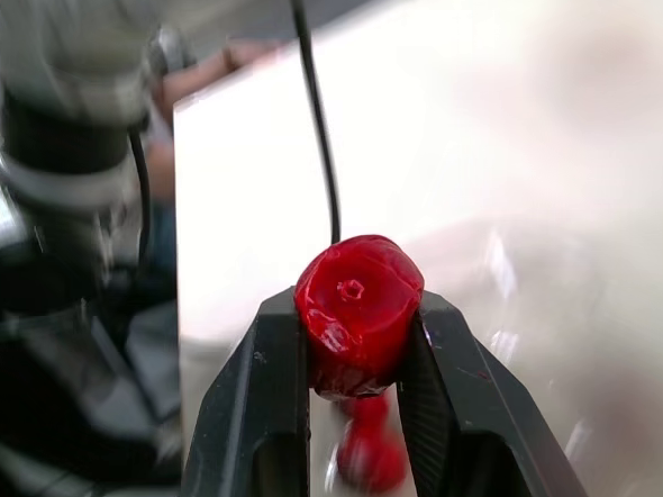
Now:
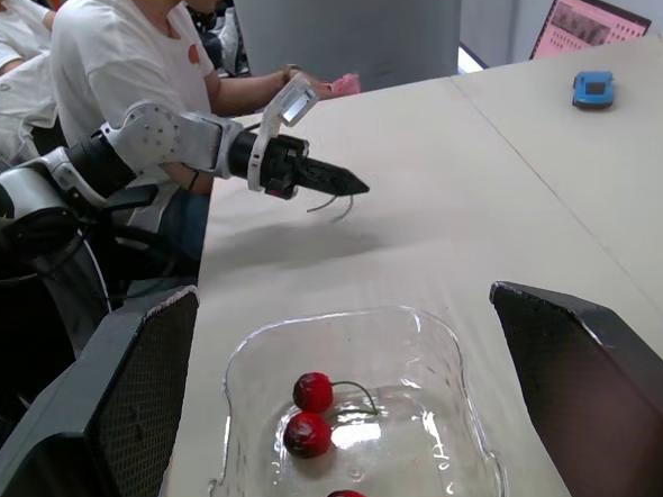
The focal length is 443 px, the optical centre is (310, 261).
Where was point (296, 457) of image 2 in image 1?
[362, 489]
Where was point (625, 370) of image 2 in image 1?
on the gripper
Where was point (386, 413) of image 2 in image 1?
hidden
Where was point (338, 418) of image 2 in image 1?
hidden
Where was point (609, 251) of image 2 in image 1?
out of view
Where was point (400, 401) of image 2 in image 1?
hidden
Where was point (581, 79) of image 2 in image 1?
out of view
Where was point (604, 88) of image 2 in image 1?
out of view
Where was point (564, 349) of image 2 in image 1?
on the gripper
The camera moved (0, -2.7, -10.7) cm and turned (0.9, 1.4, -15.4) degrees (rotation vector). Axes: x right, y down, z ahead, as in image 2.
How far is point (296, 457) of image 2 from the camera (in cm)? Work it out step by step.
Match in image 1: (362, 489)
Lens distortion: small
Without the rotation = (362, 489) rotated by (-0.9, -1.4, 15.4) degrees = (288, 502)
Shift in y = 502 - 457 = 45 px
Pixels from centre = 502 - 261 = 241 px
Depth = (focal length · move down - pixels from centre · move ahead) / shift = (443 · (-2.7) - 241 · (-10.7)) / 45 = (-1196.1 - (-2578.7)) / 45 = 1382.6 / 45 = 30.7 cm
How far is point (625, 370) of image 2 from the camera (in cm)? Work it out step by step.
Match in image 1: it moves with the camera, so can't triangulate
Depth by eye ≈ 6.2 cm
